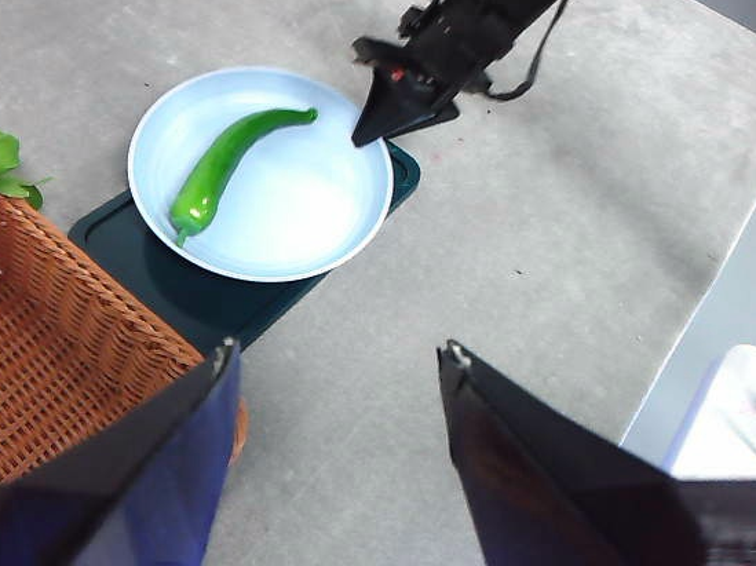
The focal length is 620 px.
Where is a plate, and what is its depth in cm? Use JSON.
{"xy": [306, 200], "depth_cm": 52.2}
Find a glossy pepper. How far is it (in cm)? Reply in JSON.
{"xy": [196, 204], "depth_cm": 45.7}
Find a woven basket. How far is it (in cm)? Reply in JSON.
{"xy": [24, 349], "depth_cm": 41.4}
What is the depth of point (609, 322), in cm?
50.1
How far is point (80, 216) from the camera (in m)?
0.489
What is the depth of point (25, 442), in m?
0.380
